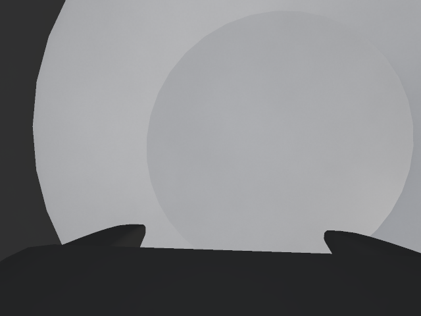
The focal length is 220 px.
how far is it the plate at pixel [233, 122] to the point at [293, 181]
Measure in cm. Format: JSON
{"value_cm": 4.7}
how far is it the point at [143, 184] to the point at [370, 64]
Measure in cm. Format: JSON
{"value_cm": 13.5}
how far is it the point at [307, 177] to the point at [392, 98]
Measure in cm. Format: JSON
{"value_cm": 5.9}
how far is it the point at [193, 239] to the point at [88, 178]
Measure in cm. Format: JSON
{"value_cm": 6.7}
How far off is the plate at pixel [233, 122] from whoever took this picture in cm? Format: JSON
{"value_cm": 11.6}
